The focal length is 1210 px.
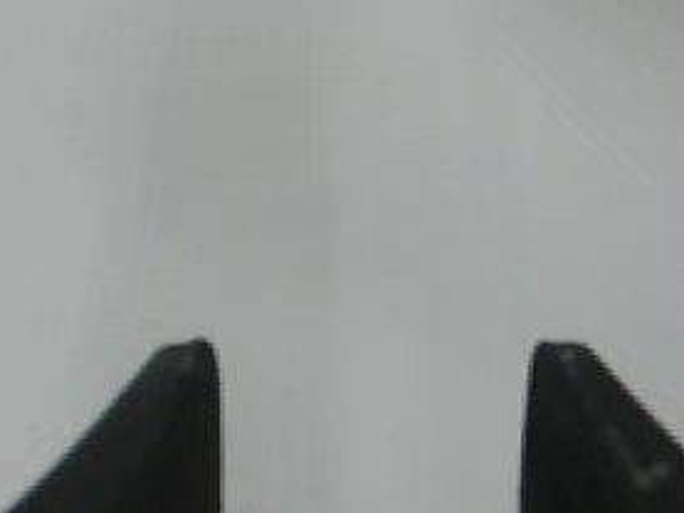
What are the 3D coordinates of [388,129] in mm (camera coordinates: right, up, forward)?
(15, 40, 383)

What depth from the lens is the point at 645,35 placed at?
1.325 feet

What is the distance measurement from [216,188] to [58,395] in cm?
7.9

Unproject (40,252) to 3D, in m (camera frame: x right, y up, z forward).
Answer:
(-0.088, 0.001, 0.358)

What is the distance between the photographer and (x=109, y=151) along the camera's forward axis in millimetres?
381

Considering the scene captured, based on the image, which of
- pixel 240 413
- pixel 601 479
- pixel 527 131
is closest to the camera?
pixel 601 479

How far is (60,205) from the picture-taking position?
1.209 feet

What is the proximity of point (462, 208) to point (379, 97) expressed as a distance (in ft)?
0.170

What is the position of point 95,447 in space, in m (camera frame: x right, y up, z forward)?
(-0.019, -0.015, 0.097)

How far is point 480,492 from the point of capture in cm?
31.3

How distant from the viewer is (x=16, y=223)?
1.198 feet

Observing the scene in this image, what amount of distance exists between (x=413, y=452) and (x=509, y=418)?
0.027 metres

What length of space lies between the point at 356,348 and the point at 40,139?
12.6cm

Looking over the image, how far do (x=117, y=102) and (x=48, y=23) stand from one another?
0.157 ft

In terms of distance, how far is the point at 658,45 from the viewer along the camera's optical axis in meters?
0.402

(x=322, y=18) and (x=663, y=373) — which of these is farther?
(x=322, y=18)

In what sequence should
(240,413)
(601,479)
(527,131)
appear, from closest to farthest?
1. (601,479)
2. (240,413)
3. (527,131)

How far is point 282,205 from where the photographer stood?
36.6 cm

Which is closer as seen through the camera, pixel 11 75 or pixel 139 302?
pixel 139 302

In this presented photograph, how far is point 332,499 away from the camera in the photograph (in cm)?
31.3

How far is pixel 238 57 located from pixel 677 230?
0.152 metres

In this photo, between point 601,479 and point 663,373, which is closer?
point 601,479

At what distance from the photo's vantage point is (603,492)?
0.300ft
